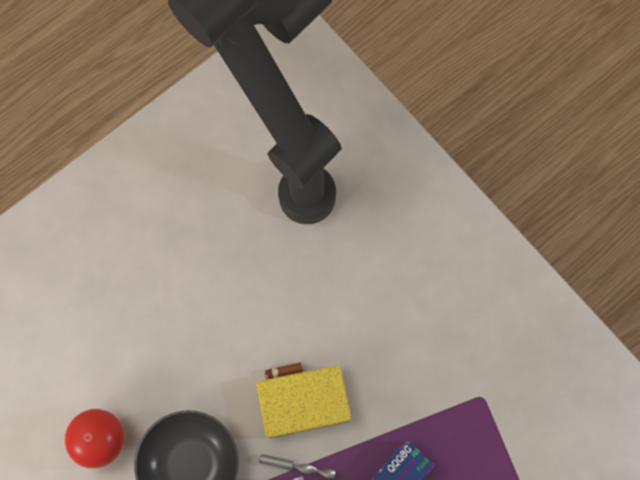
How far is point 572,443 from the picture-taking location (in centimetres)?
118.8

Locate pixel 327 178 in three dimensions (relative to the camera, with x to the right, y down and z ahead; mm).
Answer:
(10, -84, 1241)

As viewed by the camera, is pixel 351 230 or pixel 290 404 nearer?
pixel 290 404

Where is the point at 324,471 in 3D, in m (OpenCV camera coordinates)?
(0.006, 0.299, 1.172)

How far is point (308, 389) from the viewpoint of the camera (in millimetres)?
1174

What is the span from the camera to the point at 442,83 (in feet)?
6.675

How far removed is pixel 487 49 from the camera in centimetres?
205.4

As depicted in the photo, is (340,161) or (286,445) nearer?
(286,445)

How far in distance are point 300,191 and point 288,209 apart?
2.70 inches

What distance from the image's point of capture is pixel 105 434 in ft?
3.707

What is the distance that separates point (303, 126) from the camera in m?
1.033

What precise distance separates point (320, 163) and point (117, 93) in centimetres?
109.2

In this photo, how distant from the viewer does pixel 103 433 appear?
112.9 cm

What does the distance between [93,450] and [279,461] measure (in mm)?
234

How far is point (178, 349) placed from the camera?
4.002 feet

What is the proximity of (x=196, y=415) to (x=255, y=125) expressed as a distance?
41.5 cm

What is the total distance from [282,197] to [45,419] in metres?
0.430

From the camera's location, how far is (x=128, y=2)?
82.17 inches

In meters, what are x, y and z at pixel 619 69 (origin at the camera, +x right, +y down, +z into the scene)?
(0.673, -0.383, 2.041)

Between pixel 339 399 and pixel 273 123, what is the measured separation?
379 mm
